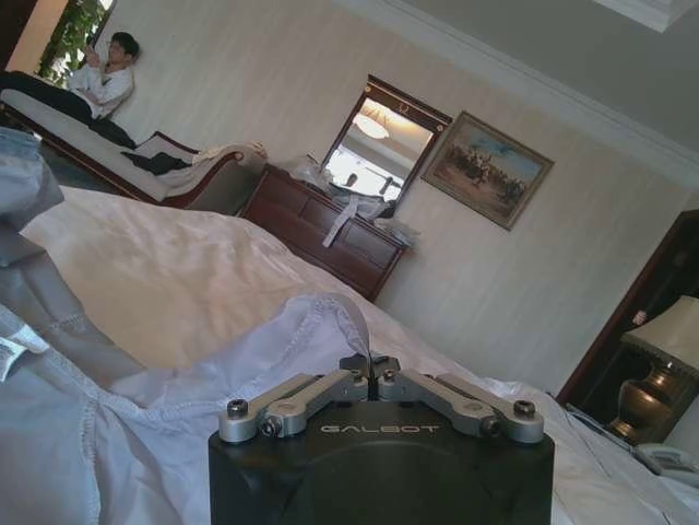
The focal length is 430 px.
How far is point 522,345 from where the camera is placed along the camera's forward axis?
332.5cm

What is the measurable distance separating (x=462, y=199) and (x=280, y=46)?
198.6cm

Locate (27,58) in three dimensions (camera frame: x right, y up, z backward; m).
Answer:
(-3.179, 2.073, -4.258)

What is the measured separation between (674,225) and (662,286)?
452 millimetres

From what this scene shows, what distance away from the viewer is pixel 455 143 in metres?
3.355

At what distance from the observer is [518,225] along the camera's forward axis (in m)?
3.314

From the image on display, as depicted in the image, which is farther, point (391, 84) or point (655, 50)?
point (391, 84)

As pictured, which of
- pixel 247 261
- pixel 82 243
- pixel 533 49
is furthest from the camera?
pixel 533 49

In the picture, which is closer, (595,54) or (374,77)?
(595,54)

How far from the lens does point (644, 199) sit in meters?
3.165

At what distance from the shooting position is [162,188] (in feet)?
9.699

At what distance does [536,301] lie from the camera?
330.4cm

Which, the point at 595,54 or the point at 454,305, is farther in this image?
the point at 454,305

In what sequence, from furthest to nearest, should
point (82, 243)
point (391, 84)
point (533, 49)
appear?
1. point (391, 84)
2. point (533, 49)
3. point (82, 243)

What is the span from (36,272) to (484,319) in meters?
3.335

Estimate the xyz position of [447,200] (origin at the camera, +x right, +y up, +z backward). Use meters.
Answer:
(0.814, 0.511, -3.393)

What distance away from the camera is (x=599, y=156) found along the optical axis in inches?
126.41

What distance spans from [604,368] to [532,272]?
0.851 m

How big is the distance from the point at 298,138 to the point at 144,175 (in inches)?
49.24

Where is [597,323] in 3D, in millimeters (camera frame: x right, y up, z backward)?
(1930, -443, -3233)

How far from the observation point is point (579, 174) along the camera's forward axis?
10.617 feet

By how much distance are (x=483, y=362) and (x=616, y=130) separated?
2027mm

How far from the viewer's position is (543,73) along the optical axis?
321.4 centimetres
